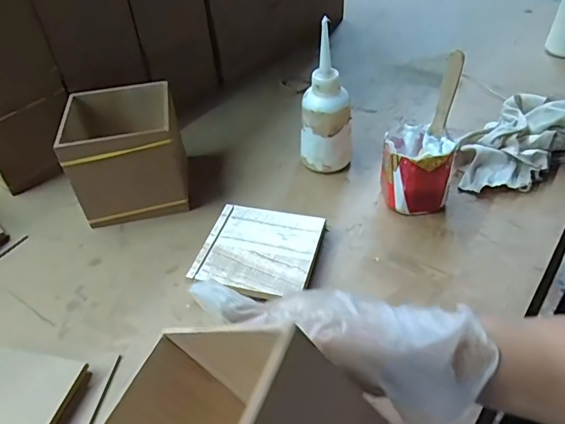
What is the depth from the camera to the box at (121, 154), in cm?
51.2
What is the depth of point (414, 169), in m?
0.46
